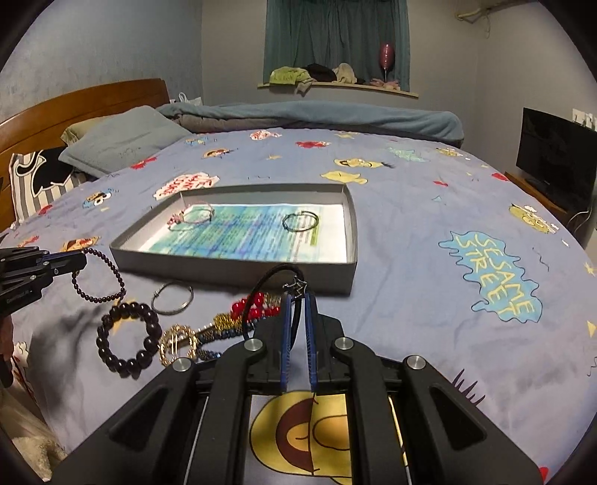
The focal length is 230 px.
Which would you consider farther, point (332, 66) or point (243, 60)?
point (332, 66)

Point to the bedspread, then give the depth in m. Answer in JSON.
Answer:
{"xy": [410, 239], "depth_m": 0.262}

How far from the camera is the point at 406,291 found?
0.637 ft

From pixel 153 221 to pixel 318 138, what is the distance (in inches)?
29.58

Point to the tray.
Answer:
(350, 224)

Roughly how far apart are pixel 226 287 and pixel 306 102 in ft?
3.925

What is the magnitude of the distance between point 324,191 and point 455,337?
26.7 cm

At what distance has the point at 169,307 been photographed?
0.639 feet

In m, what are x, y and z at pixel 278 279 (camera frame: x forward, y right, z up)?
(0.197, -0.014, -0.030)

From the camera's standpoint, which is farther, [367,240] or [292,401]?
[367,240]

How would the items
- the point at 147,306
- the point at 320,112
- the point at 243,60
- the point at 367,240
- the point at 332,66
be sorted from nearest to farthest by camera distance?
the point at 147,306, the point at 367,240, the point at 320,112, the point at 243,60, the point at 332,66

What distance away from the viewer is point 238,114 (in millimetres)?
1109

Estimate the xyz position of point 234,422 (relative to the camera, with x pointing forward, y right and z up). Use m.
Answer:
(0.040, -0.014, -0.041)

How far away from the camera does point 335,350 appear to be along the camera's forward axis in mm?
70

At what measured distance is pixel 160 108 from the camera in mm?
1159

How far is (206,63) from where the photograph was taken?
1780 mm

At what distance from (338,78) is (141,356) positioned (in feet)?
8.442

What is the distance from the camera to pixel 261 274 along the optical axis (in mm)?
196

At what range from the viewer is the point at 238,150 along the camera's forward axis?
0.738m
